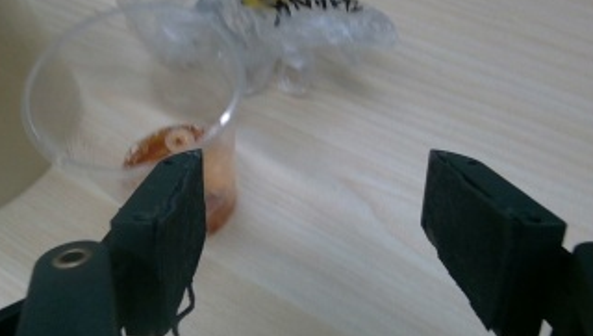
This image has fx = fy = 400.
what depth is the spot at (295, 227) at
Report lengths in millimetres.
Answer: 204mm.
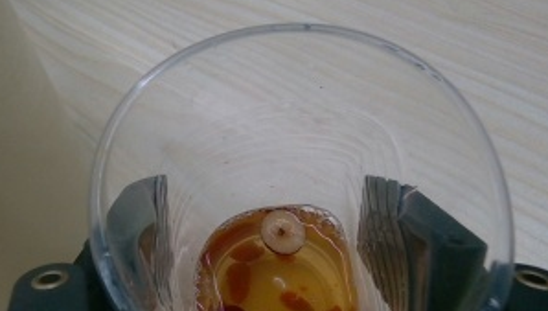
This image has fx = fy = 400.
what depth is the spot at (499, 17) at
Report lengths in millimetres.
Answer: 251mm.
